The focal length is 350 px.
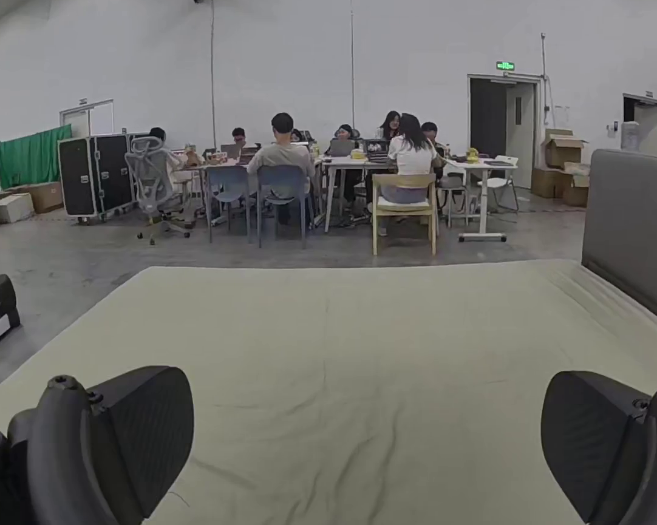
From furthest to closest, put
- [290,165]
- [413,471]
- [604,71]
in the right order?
[604,71] > [290,165] > [413,471]

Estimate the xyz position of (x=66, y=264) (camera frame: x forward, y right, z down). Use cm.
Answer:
(305.2, -279.8, 13.2)

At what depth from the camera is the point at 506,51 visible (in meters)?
4.877

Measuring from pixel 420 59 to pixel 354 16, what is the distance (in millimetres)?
1404

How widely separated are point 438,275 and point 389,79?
5.137 m

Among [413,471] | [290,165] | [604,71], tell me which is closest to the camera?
[413,471]

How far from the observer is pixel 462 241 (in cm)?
325.6

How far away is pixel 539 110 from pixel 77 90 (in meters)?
9.707

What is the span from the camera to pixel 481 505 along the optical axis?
43.8 cm

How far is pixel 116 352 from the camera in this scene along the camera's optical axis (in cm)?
88.7

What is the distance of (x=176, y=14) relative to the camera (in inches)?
200.38

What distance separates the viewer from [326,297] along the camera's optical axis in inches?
47.74

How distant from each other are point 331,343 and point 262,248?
8.303 feet

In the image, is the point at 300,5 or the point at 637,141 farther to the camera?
the point at 300,5

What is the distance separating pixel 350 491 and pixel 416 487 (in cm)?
11.0

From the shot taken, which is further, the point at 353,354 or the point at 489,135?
the point at 489,135

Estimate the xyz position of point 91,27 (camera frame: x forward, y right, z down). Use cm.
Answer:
(520.0, -538.8, -474.6)

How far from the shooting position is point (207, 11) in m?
5.055

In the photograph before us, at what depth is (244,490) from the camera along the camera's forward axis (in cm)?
51.3

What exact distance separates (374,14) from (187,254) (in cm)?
499.6

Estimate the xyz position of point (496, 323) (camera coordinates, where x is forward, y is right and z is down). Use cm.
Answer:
(94.7, 49.4, 19.5)

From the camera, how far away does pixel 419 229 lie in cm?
373.1

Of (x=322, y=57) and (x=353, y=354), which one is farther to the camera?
(x=322, y=57)
